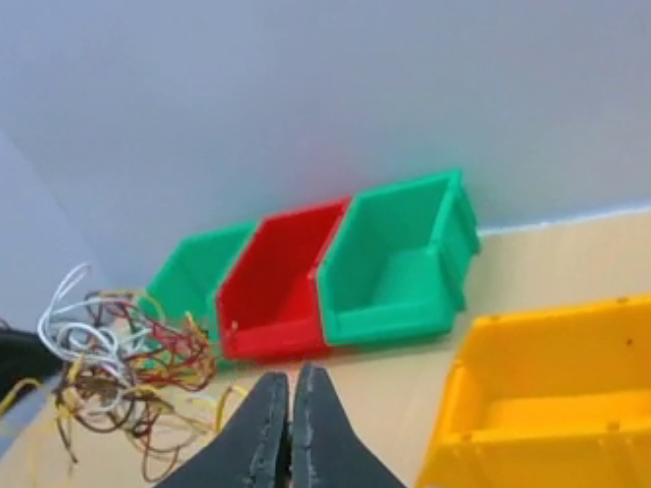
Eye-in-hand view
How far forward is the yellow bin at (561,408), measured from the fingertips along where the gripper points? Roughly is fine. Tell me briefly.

Estimated 209 millimeters.

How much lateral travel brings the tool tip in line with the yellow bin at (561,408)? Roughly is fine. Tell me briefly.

About 178 millimeters right, I think.

